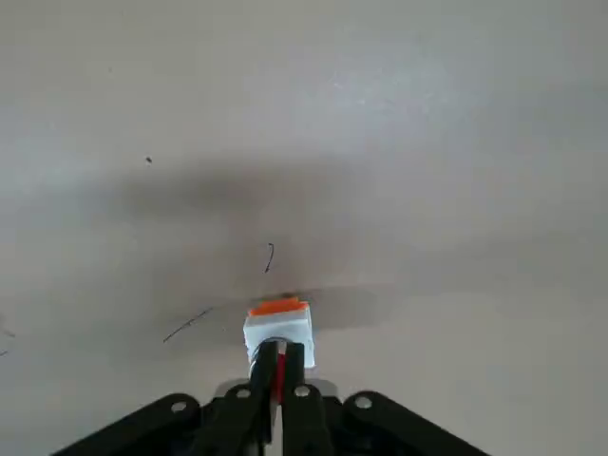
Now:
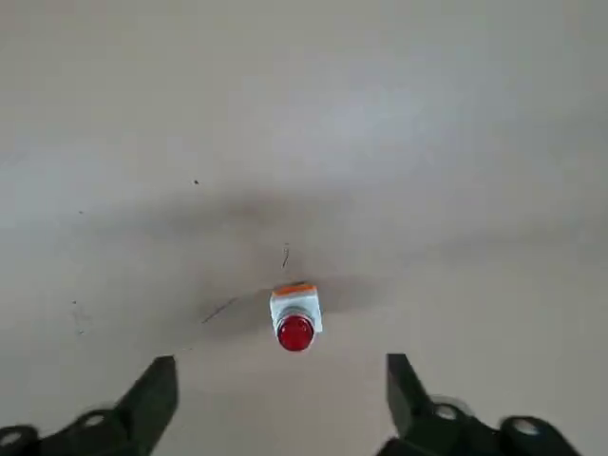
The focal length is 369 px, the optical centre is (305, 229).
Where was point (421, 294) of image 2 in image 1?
[442, 308]
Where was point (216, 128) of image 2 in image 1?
[173, 86]
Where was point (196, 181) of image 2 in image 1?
[148, 159]
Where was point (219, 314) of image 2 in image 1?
[184, 331]
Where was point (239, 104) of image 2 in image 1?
[205, 51]
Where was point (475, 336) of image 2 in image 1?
[507, 361]
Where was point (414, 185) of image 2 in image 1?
[441, 168]
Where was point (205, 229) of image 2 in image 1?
[163, 222]
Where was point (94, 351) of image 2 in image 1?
[24, 375]
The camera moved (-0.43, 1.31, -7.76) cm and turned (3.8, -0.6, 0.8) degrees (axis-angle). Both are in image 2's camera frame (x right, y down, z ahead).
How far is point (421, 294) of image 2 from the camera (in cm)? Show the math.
In image 1: (442, 308)
Lens distortion: small
Corrected for the turn = (442, 308) rotated by (-3.8, 0.6, -0.8) degrees = (450, 332)
Parallax in y = 332 - 294 = 38 px
Pixels from centre = 332 - 229 = 103 px
Depth = (focal length * move down - pixels from centre * move ahead) / parallax = (369 * 1.31 - 103 * (-7.76)) / 38 = (483.39 - (-799.28)) / 38 = 1282.67 / 38 = 33.8 cm
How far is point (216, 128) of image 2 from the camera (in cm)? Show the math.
In image 1: (173, 86)
Lens distortion: small
Corrected for the turn = (173, 86) rotated by (-3.8, 0.6, -0.8) degrees = (179, 116)
Parallax in x = 179 - 216 = -37 px
Pixels from centre = 179 - 305 = -126 px
Depth = (focal length * move right - pixels from centre * move ahead) / parallax = (369 * (-0.43) - (-126) * (-7.76)) / (-37) = (-158.67 - 977.76) / (-37) = -1136.43 / (-37) = 30.7 cm
